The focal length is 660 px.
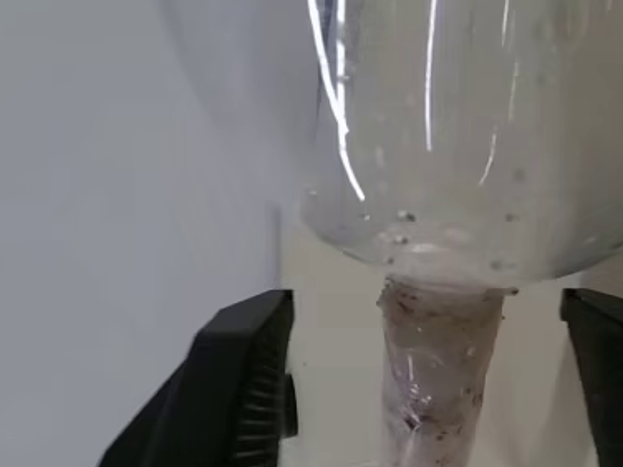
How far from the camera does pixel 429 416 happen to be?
0.10 metres

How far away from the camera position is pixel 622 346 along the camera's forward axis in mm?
74

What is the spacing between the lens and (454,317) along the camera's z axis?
98mm

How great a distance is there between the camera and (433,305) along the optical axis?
0.10 metres

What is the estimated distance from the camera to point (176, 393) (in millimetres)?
72

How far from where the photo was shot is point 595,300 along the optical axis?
0.282 feet

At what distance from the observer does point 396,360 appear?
3.90 inches
